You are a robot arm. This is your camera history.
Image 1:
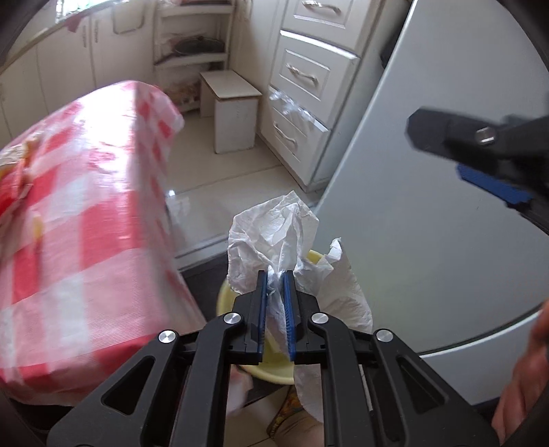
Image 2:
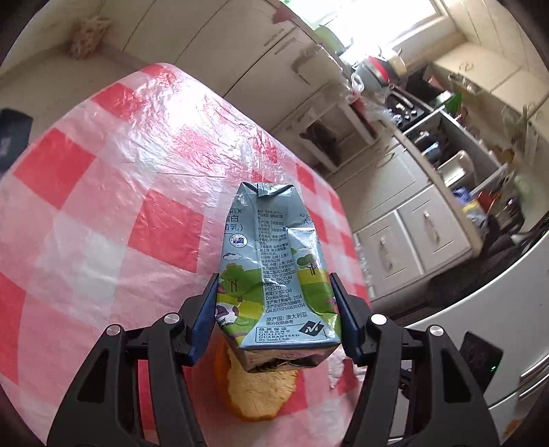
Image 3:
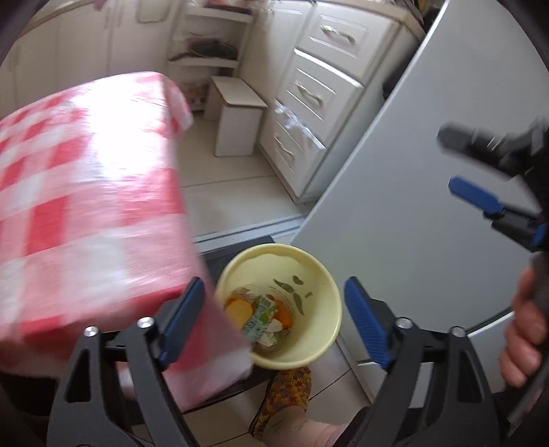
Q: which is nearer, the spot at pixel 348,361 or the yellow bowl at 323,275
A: The yellow bowl at 323,275.
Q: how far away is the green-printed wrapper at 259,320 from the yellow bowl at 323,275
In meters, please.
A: 0.180 meters.
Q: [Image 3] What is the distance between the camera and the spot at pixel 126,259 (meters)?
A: 0.114 meters.
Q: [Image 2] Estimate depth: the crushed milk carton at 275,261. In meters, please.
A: 0.113 meters.
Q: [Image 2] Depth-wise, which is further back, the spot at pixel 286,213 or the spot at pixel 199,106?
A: The spot at pixel 199,106.
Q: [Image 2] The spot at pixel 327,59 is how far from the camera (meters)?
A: 0.764 meters.
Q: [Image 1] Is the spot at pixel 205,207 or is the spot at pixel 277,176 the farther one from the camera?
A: The spot at pixel 277,176.
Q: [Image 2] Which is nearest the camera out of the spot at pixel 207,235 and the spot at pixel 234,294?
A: The spot at pixel 234,294.
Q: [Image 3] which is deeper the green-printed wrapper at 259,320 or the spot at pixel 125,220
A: The green-printed wrapper at 259,320.
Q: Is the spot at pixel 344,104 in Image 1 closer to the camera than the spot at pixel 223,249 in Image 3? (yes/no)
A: Yes.
